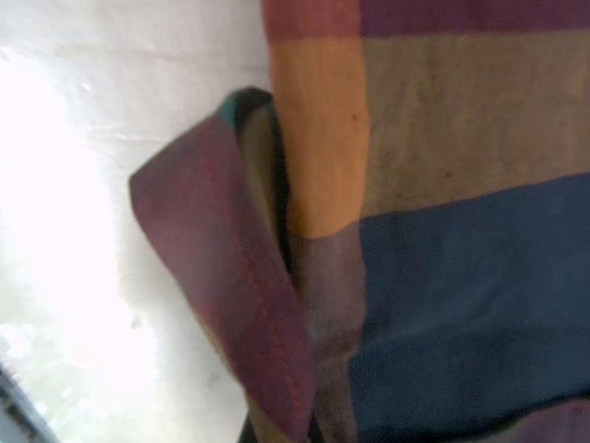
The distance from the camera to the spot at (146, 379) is 122 mm.
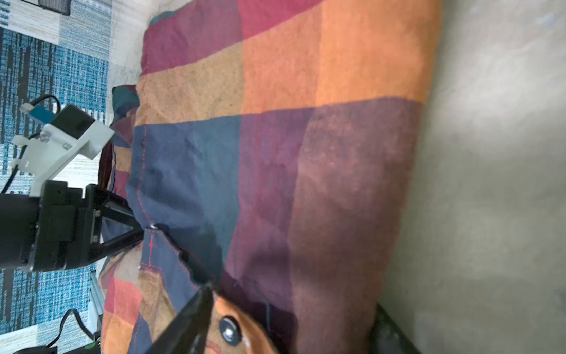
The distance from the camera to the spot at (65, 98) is 600 mm.
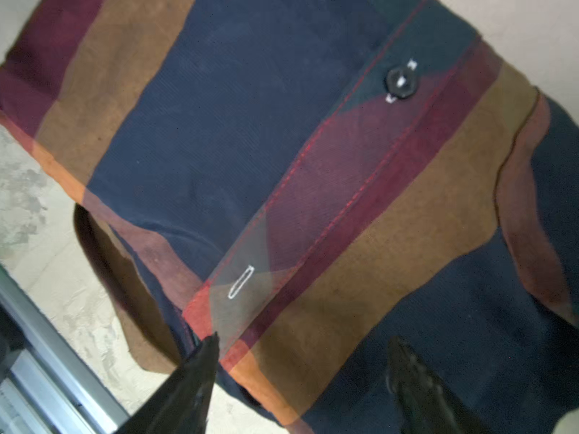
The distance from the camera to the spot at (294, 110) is 104 mm.
